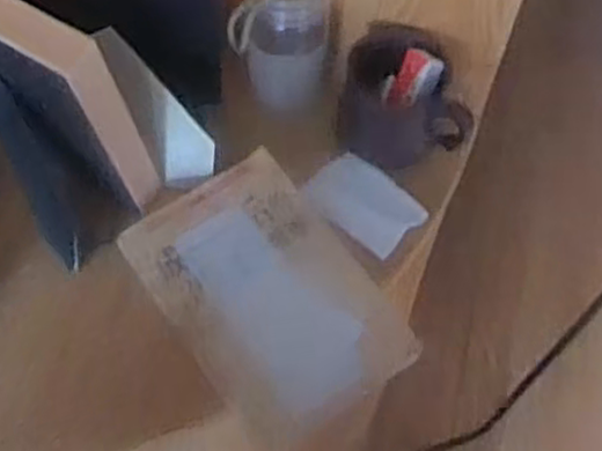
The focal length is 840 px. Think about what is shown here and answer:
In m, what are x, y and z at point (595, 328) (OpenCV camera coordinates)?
(0.599, 0.211, 1.745)

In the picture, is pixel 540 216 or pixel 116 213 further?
pixel 540 216

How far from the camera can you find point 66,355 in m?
0.636

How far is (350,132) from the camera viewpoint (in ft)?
2.345

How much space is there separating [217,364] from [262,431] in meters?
0.060

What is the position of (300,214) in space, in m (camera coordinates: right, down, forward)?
(-0.001, -0.009, 0.679)

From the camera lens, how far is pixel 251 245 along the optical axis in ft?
2.167

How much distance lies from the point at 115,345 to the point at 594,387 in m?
1.341

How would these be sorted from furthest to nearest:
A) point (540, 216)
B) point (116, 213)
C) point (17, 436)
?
point (540, 216) → point (116, 213) → point (17, 436)

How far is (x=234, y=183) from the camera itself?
69.0cm

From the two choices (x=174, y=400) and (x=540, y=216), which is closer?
(x=174, y=400)

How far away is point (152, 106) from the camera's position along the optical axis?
648mm

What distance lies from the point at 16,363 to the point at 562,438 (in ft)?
4.435

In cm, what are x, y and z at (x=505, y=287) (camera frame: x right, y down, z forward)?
(51.8, 15.7, 216.6)

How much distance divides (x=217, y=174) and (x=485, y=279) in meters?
1.559

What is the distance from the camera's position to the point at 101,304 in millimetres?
655

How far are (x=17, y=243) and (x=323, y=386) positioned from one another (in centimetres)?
27.2

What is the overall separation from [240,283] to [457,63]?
268 mm

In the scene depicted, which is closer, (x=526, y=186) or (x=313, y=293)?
(x=313, y=293)

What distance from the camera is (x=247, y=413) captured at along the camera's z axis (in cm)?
60.4

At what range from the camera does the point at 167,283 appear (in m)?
0.644

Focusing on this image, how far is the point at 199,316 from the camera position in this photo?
63.4 centimetres

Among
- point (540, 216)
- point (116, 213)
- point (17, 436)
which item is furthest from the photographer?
point (540, 216)
